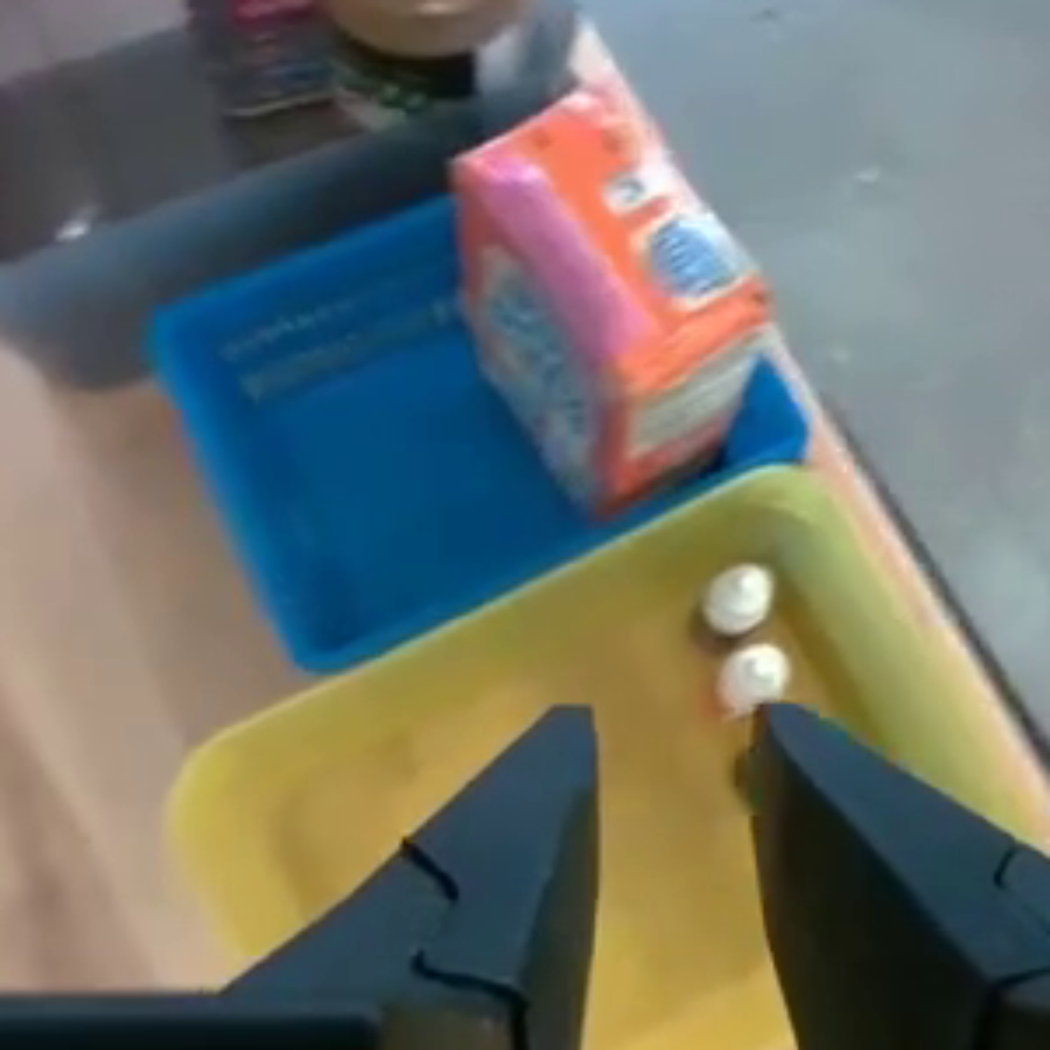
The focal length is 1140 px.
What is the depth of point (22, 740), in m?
0.327
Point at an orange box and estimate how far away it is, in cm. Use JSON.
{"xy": [614, 292], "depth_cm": 24.1}
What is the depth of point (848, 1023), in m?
0.079
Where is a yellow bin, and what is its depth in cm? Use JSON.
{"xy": [320, 782], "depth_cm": 32.8}
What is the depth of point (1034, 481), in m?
1.280
